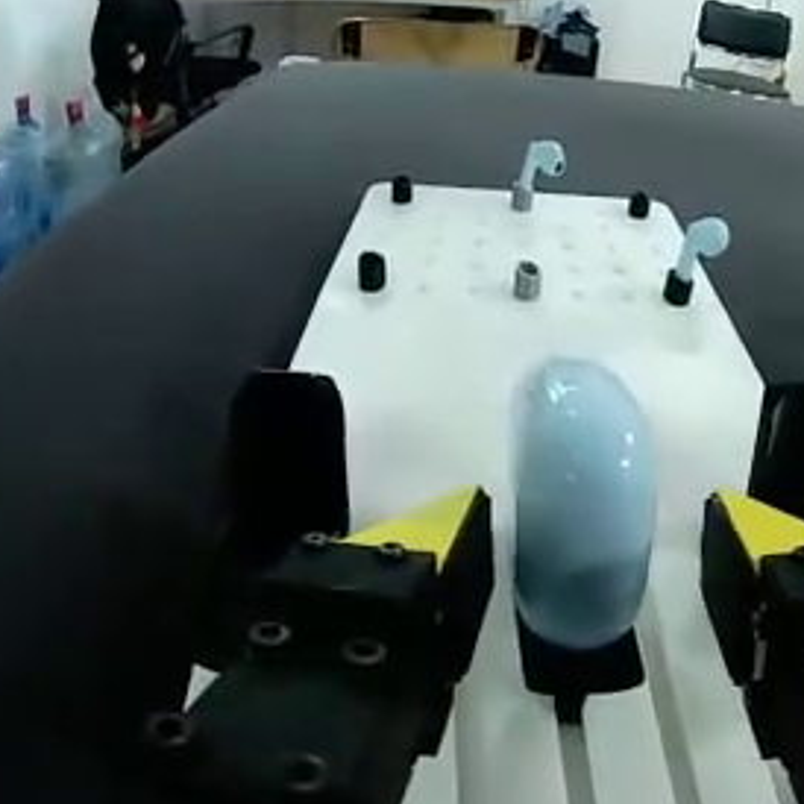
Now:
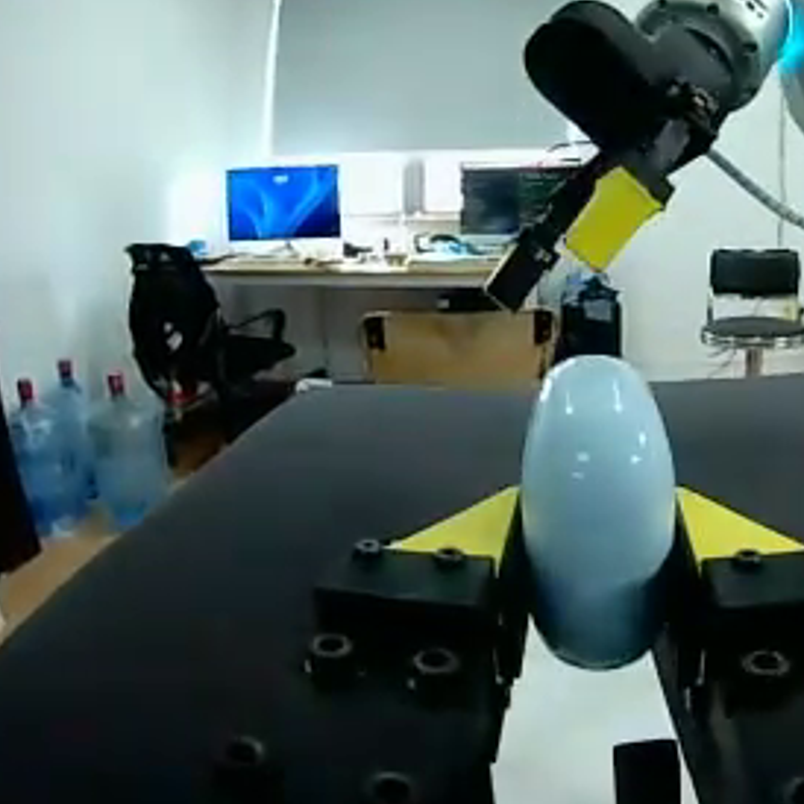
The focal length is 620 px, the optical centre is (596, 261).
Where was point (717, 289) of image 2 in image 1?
[703, 38]
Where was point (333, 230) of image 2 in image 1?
out of view
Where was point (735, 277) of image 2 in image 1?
[723, 30]
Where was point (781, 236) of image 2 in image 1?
[773, 4]
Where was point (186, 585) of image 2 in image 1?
[152, 249]
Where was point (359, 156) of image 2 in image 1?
out of view
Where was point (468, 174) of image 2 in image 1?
out of view
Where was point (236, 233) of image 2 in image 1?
out of view
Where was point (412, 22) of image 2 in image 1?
out of view
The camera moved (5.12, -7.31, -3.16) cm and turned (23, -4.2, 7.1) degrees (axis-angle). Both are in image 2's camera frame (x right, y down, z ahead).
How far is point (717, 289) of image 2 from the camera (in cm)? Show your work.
Match in image 1: (703, 38)
Lens distortion: too large to triangulate
Depth ≈ 213.1 cm
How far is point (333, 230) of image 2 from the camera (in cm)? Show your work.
Match in image 1: out of view, so can't triangulate
Depth ≈ 254.0 cm
